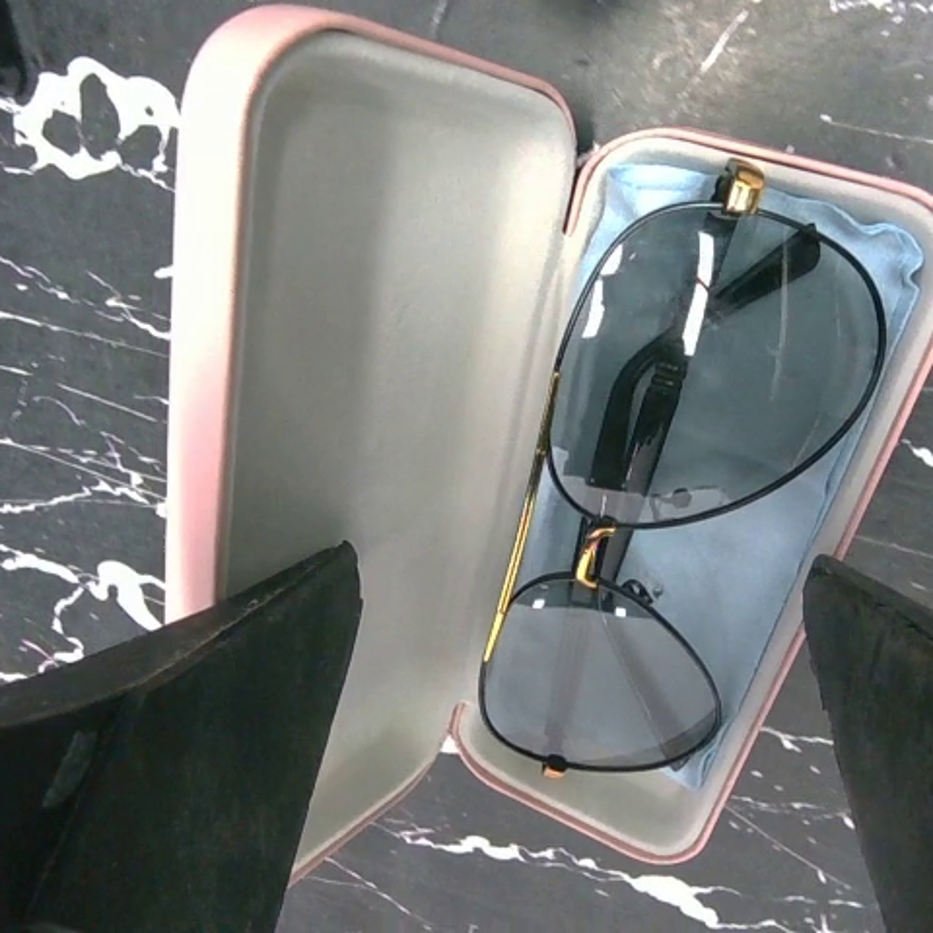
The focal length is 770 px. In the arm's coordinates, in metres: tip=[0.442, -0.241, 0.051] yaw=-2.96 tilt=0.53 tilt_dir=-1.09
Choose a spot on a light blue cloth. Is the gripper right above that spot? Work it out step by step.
Light blue cloth: at (725, 572)
Spot straight below the gripper: (592, 515)
Gap right in the picture ≈ 0.031 m
Gap up in the picture ≈ -0.015 m
Picture right, in the arm's axes = (cos(yaw), sin(yaw)) = (cos(-2.96), sin(-2.96)) = (-0.984, -0.181)
Picture up, in the arm's axes = (-sin(yaw), cos(yaw)) = (0.181, -0.984)
Move = gap right · picture right + gap up · picture up = 0.031 · (-0.984, -0.181) + (-0.015) · (0.181, -0.984) = (-0.033, 0.009) m
Target = tip + move = (0.442, -0.241) + (-0.033, 0.009) = (0.409, -0.232) m
Distance to move = √((-0.033)² + 0.009²) = 0.034 m
Lined up (within 0.02 m)? 0.034 ≥ 0.02, so no
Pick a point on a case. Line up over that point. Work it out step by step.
Case: at (385, 218)
Spot straight below the gripper: (592, 515)
Gap right in the picture ≈ -0.022 m
Gap up in the picture ≈ 0.066 m
Picture right, in the arm's axes = (cos(yaw), sin(yaw)) = (cos(-2.96), sin(-2.96)) = (-0.984, -0.181)
Picture up, in the arm's axes = (-sin(yaw), cos(yaw)) = (0.181, -0.984)
Move = gap right · picture right + gap up · picture up = -0.022 · (-0.984, -0.181) + 0.066 · (0.181, -0.984) = (0.034, -0.061) m
Target = tip + move = (0.442, -0.241) + (0.034, -0.061) = (0.476, -0.302) m
Distance to move = √(0.034² + (-0.061)²) = 0.070 m
Lined up before moving (within 0.02 m)? 0.070 ≥ 0.02, so no
